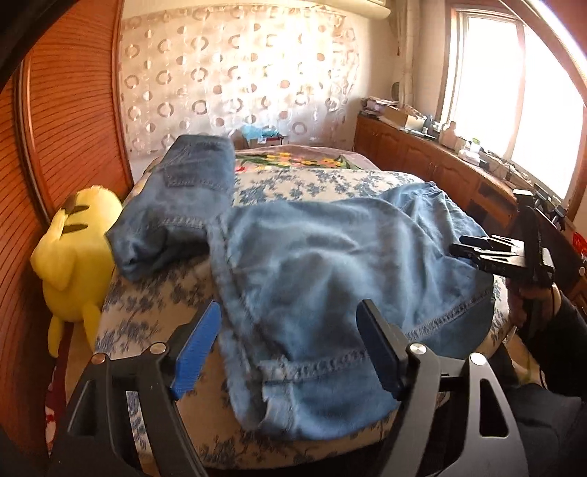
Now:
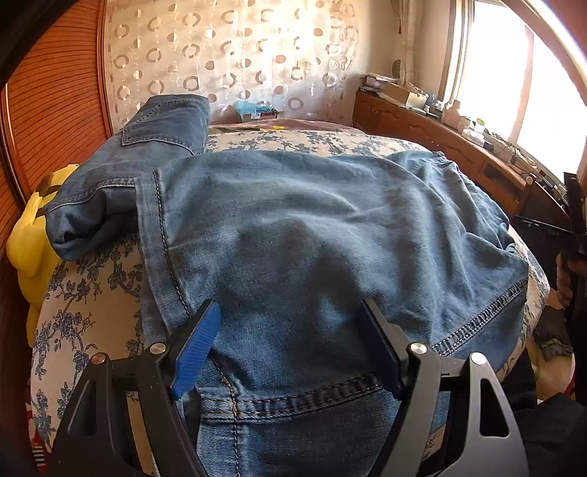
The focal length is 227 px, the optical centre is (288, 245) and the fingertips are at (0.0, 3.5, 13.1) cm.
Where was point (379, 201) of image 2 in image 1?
[373, 237]
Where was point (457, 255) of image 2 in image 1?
[430, 274]
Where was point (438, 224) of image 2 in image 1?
[418, 251]
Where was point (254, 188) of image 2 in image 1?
[286, 231]
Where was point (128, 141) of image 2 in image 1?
[173, 182]
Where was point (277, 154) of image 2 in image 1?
[299, 203]
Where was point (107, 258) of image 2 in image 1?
[165, 279]
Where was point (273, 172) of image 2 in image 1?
[297, 218]
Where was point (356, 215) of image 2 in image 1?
[356, 249]
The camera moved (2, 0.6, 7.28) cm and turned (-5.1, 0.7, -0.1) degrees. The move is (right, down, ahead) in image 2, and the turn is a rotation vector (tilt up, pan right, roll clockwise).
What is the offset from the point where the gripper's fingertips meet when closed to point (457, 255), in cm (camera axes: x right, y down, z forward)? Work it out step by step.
Match in image 1: (430, 274)
Lens distortion: too large to triangulate
Depth by eye ~ 13.9 cm
Right of the camera ~ 13.1 cm
Down from the camera ~ 0.7 cm
From the fingertips = (right, down, depth) - fingertips = (13.1, 0.7, 13.9) - (0.0, 3.5, 13.1) = (13.1, -2.8, 0.8) cm
Would closing now pinch that exact spot? no
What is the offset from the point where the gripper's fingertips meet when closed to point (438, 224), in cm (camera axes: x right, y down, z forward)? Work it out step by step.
Match in image 1: (418, 251)
Lens distortion: too large to triangulate
Depth by eye ~ 16.5 cm
Right of the camera ~ 13.1 cm
Down from the camera ~ -1.9 cm
From the fingertips = (right, down, depth) - fingertips = (13.1, -1.9, 16.5) - (0.0, 3.5, 13.1) = (13.1, -5.4, 3.4) cm
Would closing now pinch that exact spot? no
